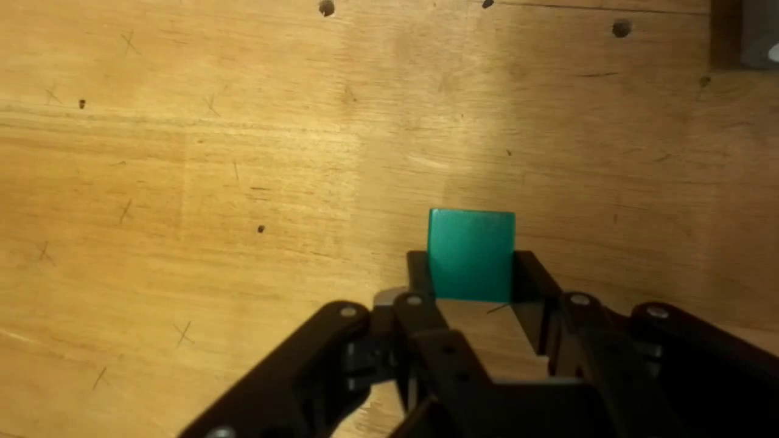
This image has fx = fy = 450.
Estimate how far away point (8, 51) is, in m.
0.29
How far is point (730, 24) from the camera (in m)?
0.22
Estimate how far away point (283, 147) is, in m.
0.26
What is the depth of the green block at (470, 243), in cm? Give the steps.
True size ~ 3.3 cm
Edge pixels: (468, 299), (472, 210)
Size in the image = sqrt((472 - 468)**2 + (299 - 210)**2) = 89 px
Depth = focal length * true size / size in the image = 450 * 3.3 / 89 = 16.7 cm
